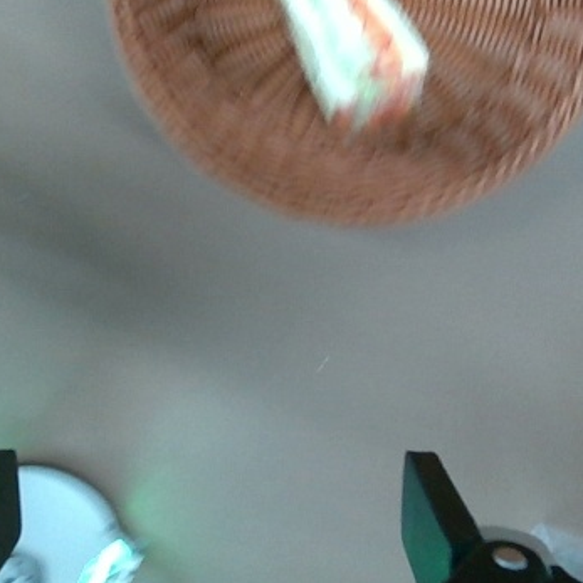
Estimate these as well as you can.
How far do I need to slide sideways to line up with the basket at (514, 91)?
0.170 m right
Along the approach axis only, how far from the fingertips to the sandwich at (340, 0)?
0.181 m
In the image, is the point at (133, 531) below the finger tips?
yes
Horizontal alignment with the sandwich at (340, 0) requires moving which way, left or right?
right
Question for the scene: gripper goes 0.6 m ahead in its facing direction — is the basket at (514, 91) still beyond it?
no
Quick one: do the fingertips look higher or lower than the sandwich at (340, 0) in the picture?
lower
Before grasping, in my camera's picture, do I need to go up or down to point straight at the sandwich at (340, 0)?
up
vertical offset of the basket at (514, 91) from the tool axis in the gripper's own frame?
0.110 m up
